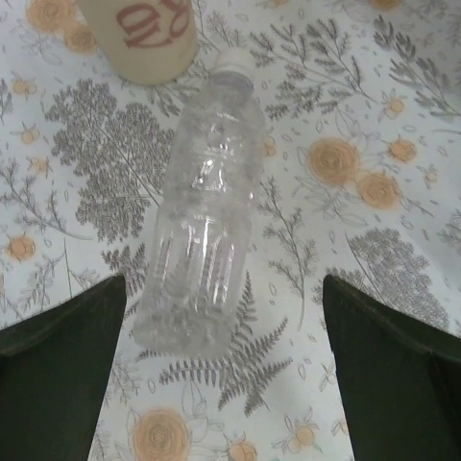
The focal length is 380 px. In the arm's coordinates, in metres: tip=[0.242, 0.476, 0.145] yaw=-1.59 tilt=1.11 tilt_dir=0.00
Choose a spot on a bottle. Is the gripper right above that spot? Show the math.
Bottle: pixel (191, 295)
Going straight down, the gripper lands at: (233, 302)
Offset right in the image ≈ -0.029 m
Offset up in the image ≈ 0.004 m
Image right, in the arm's axes = (cos(yaw), sin(yaw)) = (cos(-1.59), sin(-1.59)) = (-0.019, -1.000)
Image up, in the arm's axes = (-sin(yaw), cos(yaw)) = (1.000, -0.019)
Move = offset right × image right + offset up × image up = -0.029 × (-0.019, -1.000) + 0.004 × (1.000, -0.019) = (0.005, 0.029) m
Target = tip + move = (0.242, 0.476) + (0.005, 0.029) = (0.247, 0.505) m
Distance to move = √(0.005² + 0.029²) = 0.029 m
Lined up (within 0.02 m)? 0.029 ≥ 0.02, so no
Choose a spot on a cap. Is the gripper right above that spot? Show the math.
Cap: pixel (233, 60)
Going straight down, the gripper lands at: (233, 302)
Offset right in the image ≈ 0.002 m
Offset up in the image ≈ 0.165 m
Image right, in the arm's axes = (cos(yaw), sin(yaw)) = (cos(-1.59), sin(-1.59)) = (-0.019, -1.000)
Image up, in the arm's axes = (-sin(yaw), cos(yaw)) = (1.000, -0.019)
Move = offset right × image right + offset up × image up = 0.002 × (-0.019, -1.000) + 0.165 × (1.000, -0.019) = (0.165, -0.005) m
Target = tip + move = (0.242, 0.476) + (0.165, -0.005) = (0.407, 0.471) m
Distance to move = √(0.165² + (-0.005)²) = 0.165 m
Lined up (within 0.02 m)? 0.165 ≥ 0.02, so no
